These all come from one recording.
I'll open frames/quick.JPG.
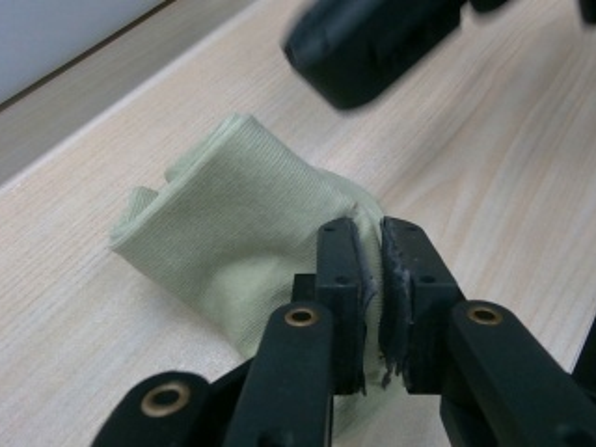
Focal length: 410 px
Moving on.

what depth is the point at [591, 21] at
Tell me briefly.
Depth: 0.102 m.
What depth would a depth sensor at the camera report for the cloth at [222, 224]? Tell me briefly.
Roughly 0.102 m.
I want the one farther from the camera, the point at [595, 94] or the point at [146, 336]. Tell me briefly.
The point at [595, 94], I'd say.
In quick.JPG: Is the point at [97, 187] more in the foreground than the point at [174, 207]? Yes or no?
no
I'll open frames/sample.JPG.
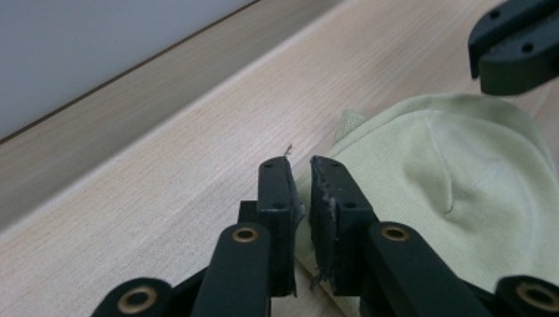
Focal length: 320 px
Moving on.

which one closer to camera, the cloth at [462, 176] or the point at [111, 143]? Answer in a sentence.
The cloth at [462, 176] is closer.
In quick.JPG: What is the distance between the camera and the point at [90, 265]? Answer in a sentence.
The point at [90, 265] sits about 0.143 m away.
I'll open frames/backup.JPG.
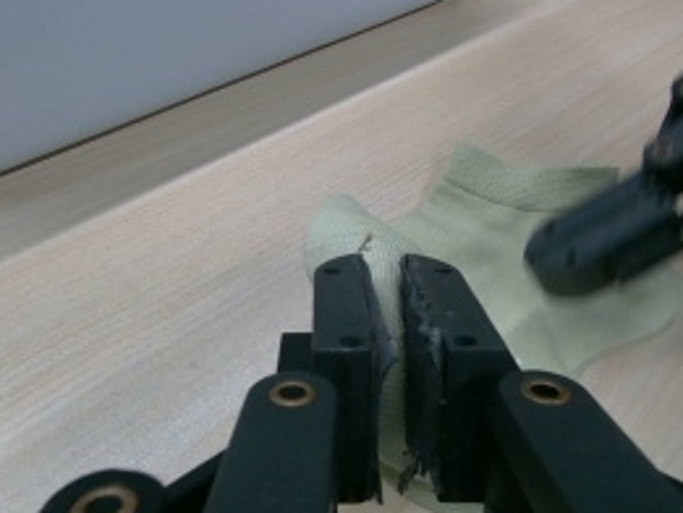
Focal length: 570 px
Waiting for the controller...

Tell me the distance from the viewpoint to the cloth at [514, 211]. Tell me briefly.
Maybe 0.226 m.
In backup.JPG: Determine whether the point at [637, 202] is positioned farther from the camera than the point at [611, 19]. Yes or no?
no
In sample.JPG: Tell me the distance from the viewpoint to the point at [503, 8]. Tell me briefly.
Depth: 0.108 m.
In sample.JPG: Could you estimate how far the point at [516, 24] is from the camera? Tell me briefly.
0.105 m from the camera.
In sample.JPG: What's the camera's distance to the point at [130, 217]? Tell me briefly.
Roughly 0.115 m.
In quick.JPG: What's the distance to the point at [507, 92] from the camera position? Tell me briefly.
Estimated at 0.176 m.
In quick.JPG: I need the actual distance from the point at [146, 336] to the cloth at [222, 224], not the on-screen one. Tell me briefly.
Somewhere around 0.053 m.
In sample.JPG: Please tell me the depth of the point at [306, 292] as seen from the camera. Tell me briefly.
0.106 m or so.
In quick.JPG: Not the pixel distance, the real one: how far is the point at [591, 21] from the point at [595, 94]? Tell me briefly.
Estimated: 0.093 m.
